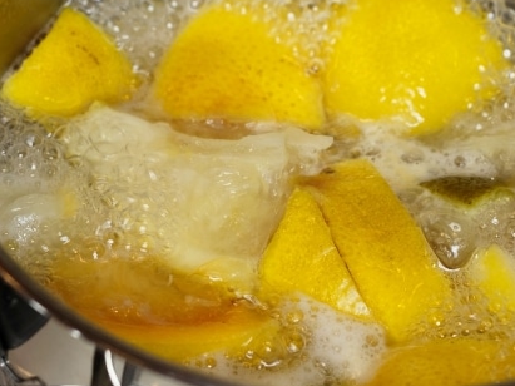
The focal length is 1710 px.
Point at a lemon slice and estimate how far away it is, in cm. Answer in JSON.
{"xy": [381, 247], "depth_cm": 33.8}
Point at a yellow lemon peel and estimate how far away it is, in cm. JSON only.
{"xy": [410, 54], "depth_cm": 37.8}
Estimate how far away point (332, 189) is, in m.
0.352
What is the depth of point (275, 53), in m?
0.388
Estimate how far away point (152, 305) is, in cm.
33.8
